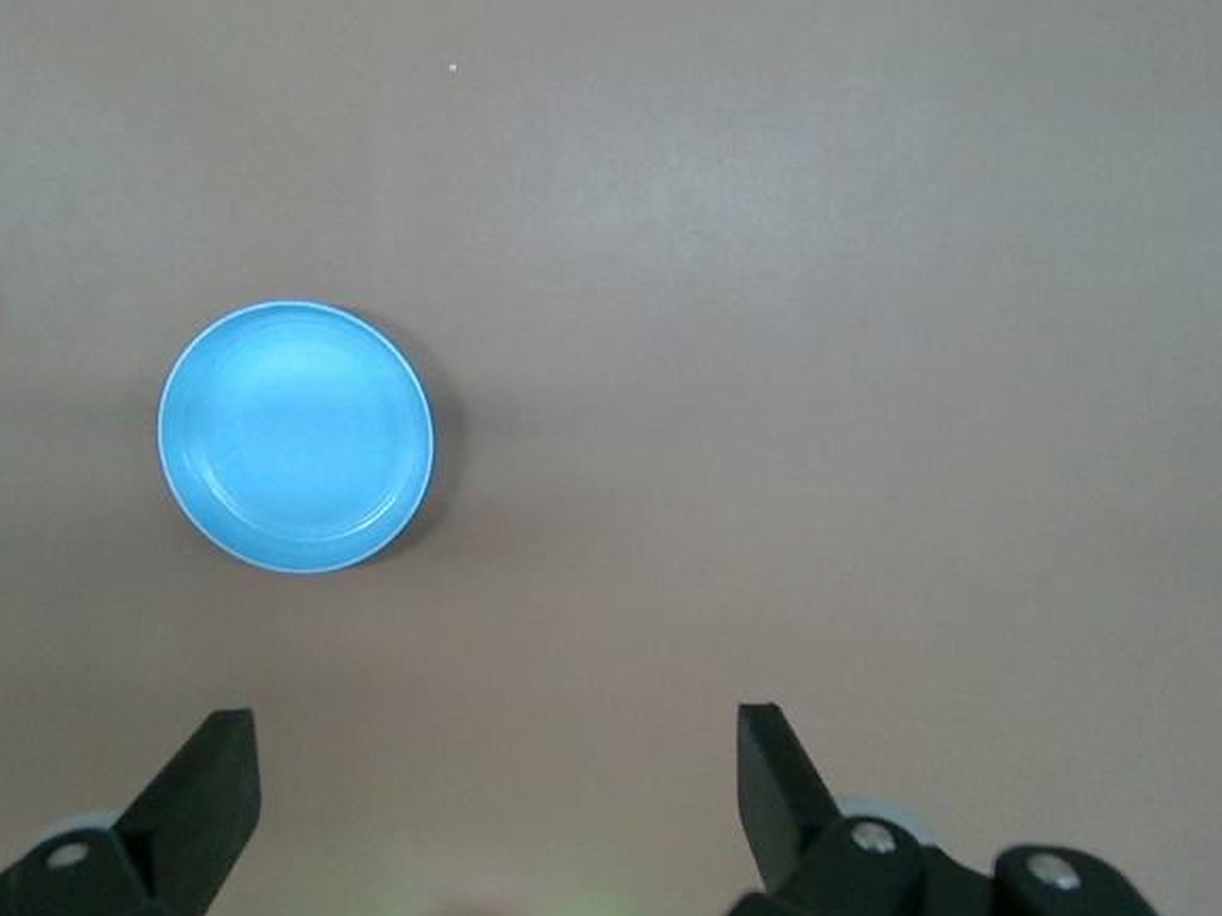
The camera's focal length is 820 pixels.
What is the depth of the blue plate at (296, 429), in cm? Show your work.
Physical size ≈ 19.5 cm
Edges: (159, 437), (431, 437)
Size in the image = 431 - 159 = 272 px
Depth = focal length * physical size / size in the image = 820 * 19.5 / 272 = 58.8 cm
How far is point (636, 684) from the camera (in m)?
0.64
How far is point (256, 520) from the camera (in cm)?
60.8
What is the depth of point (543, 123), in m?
0.57
